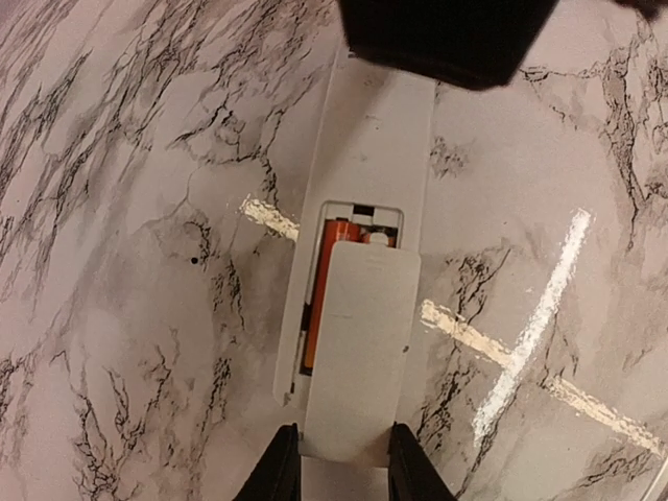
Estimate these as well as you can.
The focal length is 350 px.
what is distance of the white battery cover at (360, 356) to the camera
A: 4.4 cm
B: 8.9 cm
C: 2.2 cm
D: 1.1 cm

B

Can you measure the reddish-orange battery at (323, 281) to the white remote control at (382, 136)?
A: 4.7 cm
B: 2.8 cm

A

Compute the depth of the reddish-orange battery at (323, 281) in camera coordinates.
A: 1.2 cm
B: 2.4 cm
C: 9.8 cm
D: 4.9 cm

C

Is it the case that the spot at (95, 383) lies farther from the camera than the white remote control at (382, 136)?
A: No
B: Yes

B

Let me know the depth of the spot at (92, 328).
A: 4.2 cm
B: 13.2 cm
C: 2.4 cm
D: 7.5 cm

B

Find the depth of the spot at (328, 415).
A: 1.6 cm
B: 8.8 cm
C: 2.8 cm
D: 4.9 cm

B

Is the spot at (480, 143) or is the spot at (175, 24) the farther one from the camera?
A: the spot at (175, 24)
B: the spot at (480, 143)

A

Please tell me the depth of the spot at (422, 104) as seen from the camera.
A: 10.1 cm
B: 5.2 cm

A

